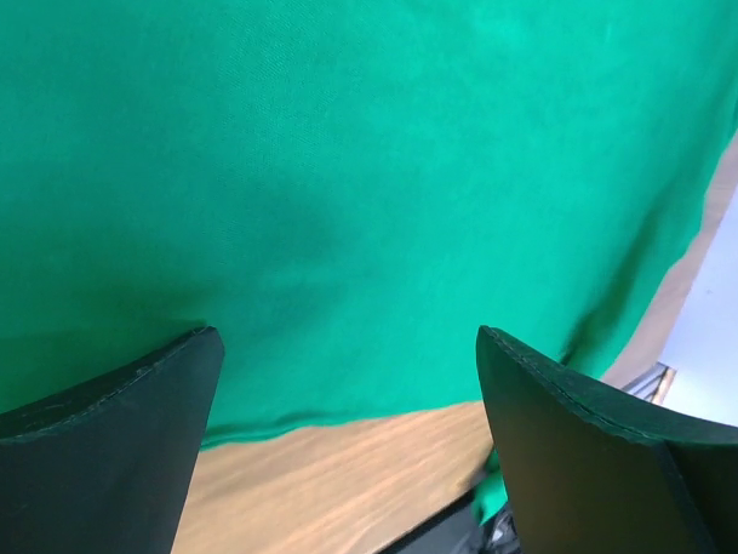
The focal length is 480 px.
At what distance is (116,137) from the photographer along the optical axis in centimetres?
11.0

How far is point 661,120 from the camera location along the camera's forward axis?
31.7 cm

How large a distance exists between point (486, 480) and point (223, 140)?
336mm

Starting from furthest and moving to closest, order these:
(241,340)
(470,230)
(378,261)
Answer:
1. (470,230)
2. (378,261)
3. (241,340)

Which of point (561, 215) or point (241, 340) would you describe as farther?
point (561, 215)

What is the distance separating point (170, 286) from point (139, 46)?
0.061 meters

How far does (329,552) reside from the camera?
0.830 ft

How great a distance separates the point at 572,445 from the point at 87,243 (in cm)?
11.6

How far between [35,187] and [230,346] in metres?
0.073

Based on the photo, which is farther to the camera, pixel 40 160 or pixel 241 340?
pixel 241 340

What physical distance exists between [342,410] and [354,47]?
14.5 cm

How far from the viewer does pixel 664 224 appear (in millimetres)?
396

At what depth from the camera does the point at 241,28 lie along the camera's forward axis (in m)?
0.120

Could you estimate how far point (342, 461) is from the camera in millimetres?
227

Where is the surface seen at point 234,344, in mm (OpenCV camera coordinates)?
(-45, 23, 157)

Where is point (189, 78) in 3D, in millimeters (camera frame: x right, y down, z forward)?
(-44, -49, 116)

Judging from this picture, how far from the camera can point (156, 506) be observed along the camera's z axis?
0.104 metres

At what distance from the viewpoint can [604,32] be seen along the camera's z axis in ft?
0.754

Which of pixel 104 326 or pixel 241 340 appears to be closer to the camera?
pixel 104 326

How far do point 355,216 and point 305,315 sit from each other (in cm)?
4.0

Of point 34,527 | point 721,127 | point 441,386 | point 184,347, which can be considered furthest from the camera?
point 721,127

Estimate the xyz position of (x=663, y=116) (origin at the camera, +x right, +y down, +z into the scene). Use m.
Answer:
(0.198, -0.107, 0.318)

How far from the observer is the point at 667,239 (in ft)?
1.334
